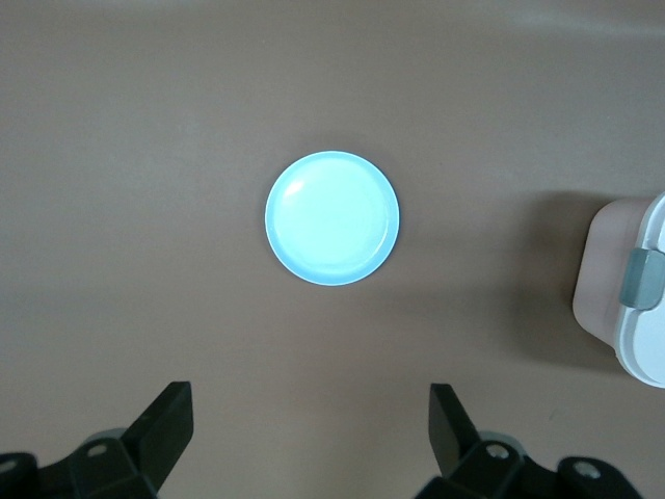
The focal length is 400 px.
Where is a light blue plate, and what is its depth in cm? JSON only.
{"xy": [334, 218], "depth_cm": 57.3}
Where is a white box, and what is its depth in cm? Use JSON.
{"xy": [640, 312], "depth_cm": 43.7}
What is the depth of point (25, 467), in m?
0.098
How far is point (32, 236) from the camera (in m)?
0.580
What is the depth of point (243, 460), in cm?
62.7
